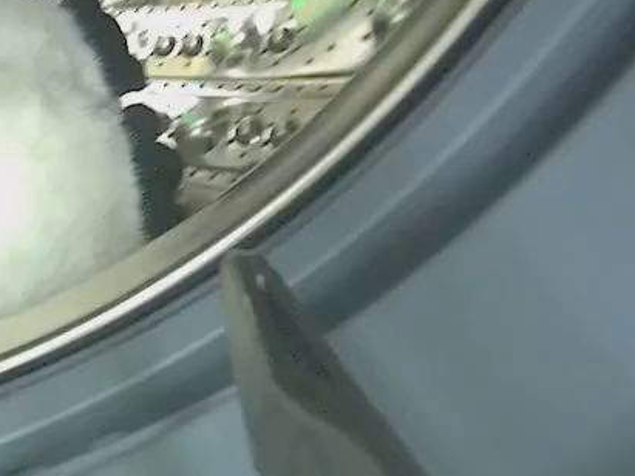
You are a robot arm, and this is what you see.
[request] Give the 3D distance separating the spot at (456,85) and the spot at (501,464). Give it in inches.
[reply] It's about 3.1 in.
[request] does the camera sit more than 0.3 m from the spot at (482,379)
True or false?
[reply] false
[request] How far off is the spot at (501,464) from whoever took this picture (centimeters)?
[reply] 14.3 cm.
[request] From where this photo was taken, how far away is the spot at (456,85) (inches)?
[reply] Estimated at 6.9 in.
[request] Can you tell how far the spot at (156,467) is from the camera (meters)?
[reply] About 0.156 m from the camera.
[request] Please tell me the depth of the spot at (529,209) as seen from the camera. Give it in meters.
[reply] The spot at (529,209) sits about 0.158 m away.
